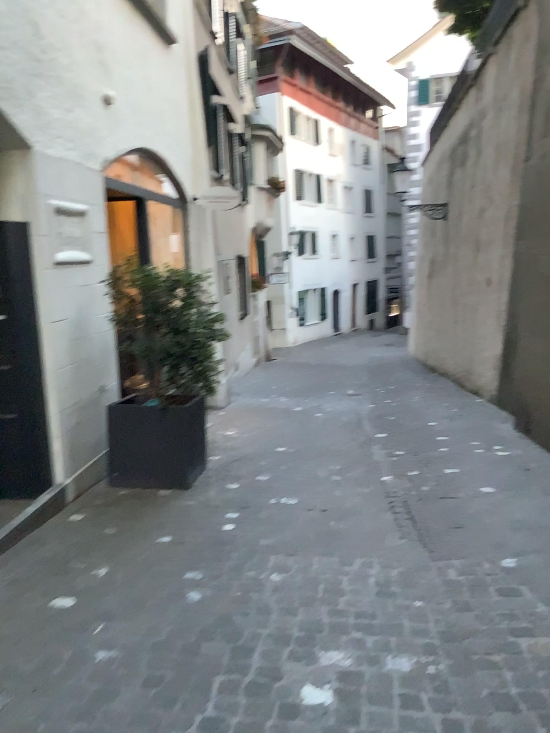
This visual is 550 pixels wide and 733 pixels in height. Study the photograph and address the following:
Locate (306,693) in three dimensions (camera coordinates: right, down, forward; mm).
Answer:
(112, 1147, 2082)

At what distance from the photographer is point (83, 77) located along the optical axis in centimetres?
433

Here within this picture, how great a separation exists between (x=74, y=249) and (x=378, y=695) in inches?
134

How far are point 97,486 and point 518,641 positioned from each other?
9.89 ft

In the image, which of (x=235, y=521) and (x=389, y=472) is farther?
(x=389, y=472)

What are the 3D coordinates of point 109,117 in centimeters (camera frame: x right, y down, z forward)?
(-130, -191, 480)

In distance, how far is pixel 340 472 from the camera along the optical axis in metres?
4.72

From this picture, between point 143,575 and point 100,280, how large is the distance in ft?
8.02

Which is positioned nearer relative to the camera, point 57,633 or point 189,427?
point 57,633

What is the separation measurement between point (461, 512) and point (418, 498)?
356mm

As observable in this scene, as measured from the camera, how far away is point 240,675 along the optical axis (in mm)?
2182

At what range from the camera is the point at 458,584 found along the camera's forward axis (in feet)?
9.44

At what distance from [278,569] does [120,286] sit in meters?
2.44

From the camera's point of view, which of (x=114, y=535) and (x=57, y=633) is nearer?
(x=57, y=633)

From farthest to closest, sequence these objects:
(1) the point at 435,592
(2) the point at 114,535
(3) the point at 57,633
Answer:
(2) the point at 114,535
(1) the point at 435,592
(3) the point at 57,633

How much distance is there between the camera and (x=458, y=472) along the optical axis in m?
4.59

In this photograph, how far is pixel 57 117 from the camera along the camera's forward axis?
13.0 feet

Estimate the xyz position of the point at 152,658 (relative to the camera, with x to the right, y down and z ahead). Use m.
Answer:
(-0.46, 1.13, 2.28)

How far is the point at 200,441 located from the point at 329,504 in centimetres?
113

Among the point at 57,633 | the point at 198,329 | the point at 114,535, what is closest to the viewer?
the point at 57,633

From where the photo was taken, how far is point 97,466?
452 centimetres

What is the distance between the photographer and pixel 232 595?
9.15 ft

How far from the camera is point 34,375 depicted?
147 inches
